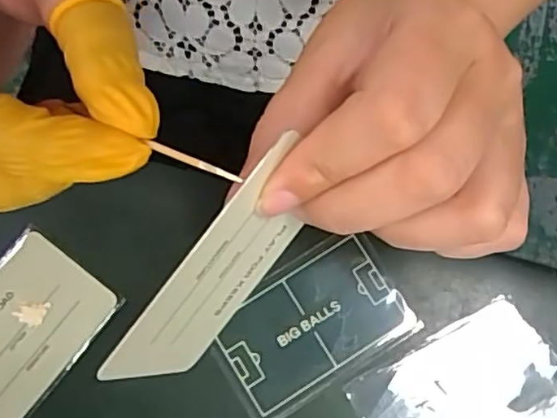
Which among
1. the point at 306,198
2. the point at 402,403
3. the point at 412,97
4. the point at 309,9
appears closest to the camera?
the point at 412,97

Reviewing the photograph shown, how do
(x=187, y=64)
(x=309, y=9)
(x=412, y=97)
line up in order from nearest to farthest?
1. (x=412, y=97)
2. (x=309, y=9)
3. (x=187, y=64)

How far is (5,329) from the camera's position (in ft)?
0.95

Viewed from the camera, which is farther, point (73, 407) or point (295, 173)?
point (73, 407)

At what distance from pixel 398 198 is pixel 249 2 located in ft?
0.84

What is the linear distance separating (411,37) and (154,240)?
173 millimetres

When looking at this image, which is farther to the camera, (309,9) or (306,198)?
(309,9)

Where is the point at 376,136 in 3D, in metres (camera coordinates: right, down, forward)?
(0.024, -0.018, 0.148)

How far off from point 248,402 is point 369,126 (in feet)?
0.56

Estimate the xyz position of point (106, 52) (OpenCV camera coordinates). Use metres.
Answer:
(-0.044, -0.041, 0.165)

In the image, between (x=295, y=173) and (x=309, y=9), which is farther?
(x=309, y=9)

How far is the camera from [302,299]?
0.28m

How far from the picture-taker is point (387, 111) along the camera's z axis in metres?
0.14

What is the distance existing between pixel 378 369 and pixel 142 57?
0.852 feet

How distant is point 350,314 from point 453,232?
0.12m

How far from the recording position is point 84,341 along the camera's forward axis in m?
0.29

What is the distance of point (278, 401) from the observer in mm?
276

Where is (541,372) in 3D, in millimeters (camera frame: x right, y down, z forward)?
(118, 74, 268)

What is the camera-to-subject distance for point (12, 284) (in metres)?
0.29

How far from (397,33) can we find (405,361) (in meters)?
0.17

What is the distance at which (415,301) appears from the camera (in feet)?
0.92

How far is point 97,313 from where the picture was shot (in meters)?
0.29

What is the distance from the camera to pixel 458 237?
0.17 metres
